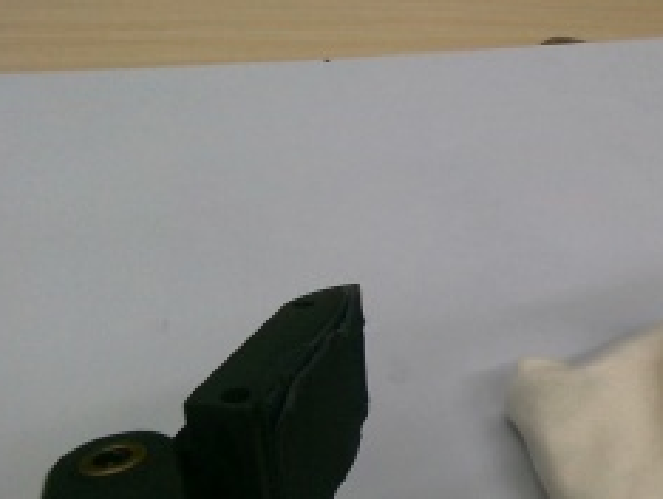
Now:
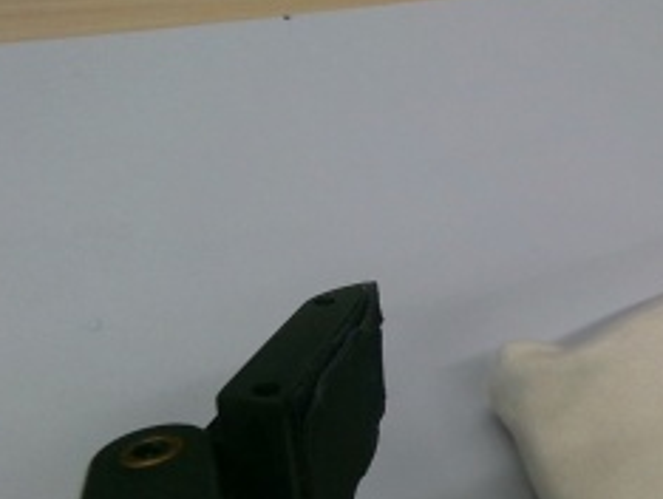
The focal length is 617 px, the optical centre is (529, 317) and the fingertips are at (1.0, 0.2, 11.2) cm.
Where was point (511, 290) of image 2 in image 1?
[524, 312]
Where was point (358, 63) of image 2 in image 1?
[388, 105]
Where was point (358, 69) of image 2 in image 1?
[388, 110]
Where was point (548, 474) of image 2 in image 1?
[554, 471]
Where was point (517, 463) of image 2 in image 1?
[526, 460]
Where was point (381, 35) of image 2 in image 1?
[409, 81]
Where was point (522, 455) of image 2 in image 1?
[531, 453]
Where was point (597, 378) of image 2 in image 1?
[603, 390]
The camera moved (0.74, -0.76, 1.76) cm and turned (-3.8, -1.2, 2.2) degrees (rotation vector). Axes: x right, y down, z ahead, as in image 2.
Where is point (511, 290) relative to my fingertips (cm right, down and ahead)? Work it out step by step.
In image 1: (524, 312)
Lens distortion: small
Corrected for the turn = (524, 312) rotated by (3.8, 1.2, -2.2) degrees = (536, 271)
Shift in x = 536 - 511 = 25 px
Pixels from centre = 536 - 529 = 7 px
Depth = (focal length * move right - pixels from centre * move ahead) / shift = (617 * 0.74 - 7 * 1.76) / 25 = (456.58 - 12.32) / 25 = 444.26 / 25 = 17.8 cm
Right of the camera = (x - centre x) * depth / focal length = (511 - 529) * 17.8 / 617 = -0.5 cm
Down from the camera = (y - centre y) * depth / focal length = (290 - 317) * 17.8 / 617 = -0.8 cm
Offset = (right, down, depth) - fingertips = (-0.5, -0.8, 17.8) - (1.0, 0.2, 11.2) = (-1.5, -1.0, 6.6) cm
Between the fingers? no
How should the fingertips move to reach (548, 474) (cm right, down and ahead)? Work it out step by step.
In image 1: (554, 471)
Lens distortion: small
Corrected for the turn = (554, 471) rotated by (3.8, 1.2, -2.2) degrees = (572, 427)
Shift in y = 427 - 474 = -47 px
Pixels from centre = 427 - 317 = 110 px
Depth = (focal length * move down - pixels from centre * move ahead) / shift = (617 * (-0.76) - 110 * 1.76) / (-47) = (-468.92 - 193.6) / (-47) = -662.52 / (-47) = 14.1 cm
Right of the camera = (x - centre x) * depth / focal length = (548 - 529) * 14.1 / 617 = 0.4 cm
Down from the camera = (y - centre y) * depth / focal length = (474 - 317) * 14.1 / 617 = 3.6 cm
Offset = (right, down, depth) - fingertips = (0.4, 3.6, 14.1) - (1.0, 0.2, 11.2) = (-0.6, 3.4, 2.9) cm
Between the fingers? no
